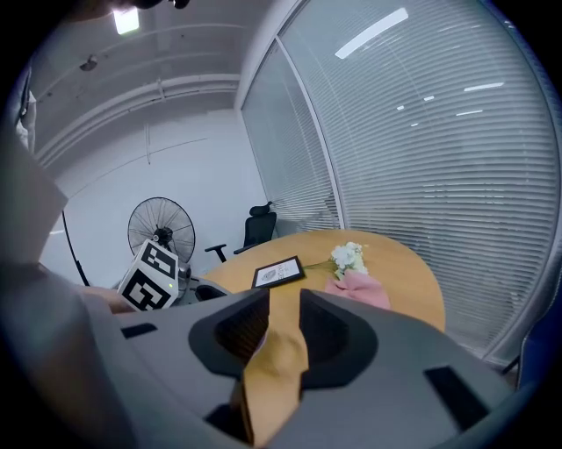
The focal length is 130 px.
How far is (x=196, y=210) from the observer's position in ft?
4.92

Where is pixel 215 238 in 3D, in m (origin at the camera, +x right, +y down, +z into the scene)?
(-0.868, 0.181, 1.606)

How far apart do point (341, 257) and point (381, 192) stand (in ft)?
1.40

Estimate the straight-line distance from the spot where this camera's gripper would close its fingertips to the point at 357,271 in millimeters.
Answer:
330

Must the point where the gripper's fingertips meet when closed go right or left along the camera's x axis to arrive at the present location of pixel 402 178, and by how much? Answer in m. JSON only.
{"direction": "right", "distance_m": 0.516}

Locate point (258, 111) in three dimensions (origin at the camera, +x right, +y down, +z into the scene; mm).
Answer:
(-256, -1195, 1151)

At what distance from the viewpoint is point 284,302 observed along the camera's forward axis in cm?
35.8

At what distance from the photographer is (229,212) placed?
1635 mm

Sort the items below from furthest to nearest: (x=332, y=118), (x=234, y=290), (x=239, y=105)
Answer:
(x=239, y=105), (x=332, y=118), (x=234, y=290)

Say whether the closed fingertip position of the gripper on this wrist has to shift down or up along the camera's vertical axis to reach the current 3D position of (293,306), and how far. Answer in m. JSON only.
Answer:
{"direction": "down", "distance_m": 0.177}

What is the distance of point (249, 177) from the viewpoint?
166.7 centimetres

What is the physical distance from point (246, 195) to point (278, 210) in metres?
0.50

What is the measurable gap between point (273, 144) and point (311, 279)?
1.22 metres

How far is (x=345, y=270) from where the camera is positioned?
33.4 cm

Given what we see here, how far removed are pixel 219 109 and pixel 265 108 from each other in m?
1.06

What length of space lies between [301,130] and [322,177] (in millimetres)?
380

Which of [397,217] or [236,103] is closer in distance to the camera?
[397,217]

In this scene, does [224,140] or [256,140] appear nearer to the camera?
[256,140]

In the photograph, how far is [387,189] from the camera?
51.0 cm

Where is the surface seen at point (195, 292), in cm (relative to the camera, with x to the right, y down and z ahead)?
(-14.3, 11.2, 18.1)

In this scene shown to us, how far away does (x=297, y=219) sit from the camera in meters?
1.29

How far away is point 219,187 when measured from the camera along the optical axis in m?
1.57

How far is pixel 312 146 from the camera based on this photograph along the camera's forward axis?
2.654 ft

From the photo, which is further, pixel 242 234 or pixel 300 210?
pixel 242 234

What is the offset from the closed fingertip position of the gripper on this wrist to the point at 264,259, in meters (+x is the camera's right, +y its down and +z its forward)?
(-0.089, 0.134, 0.584)

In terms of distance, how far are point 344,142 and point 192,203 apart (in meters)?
1.71

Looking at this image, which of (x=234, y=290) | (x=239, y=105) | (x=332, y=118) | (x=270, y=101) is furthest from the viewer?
(x=239, y=105)
